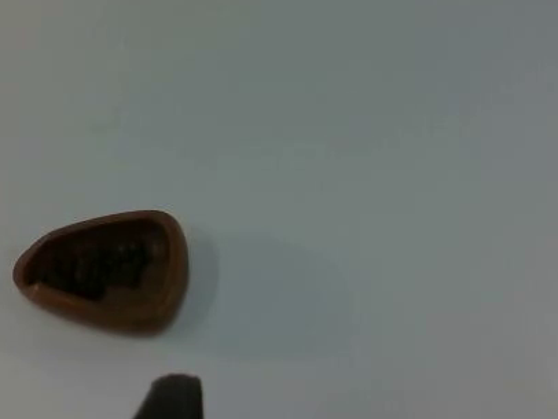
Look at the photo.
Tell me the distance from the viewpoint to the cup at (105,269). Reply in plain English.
464 mm from the camera.

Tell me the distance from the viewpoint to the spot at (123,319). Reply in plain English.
433 mm from the camera.

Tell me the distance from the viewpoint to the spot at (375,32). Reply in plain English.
610 mm from the camera.

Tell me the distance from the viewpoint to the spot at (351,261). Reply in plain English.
479 mm from the camera.

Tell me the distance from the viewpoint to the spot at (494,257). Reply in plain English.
481 mm from the camera.

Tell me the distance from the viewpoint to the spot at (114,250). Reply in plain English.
467 mm from the camera.

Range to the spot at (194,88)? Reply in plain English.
Roughly 573 mm.

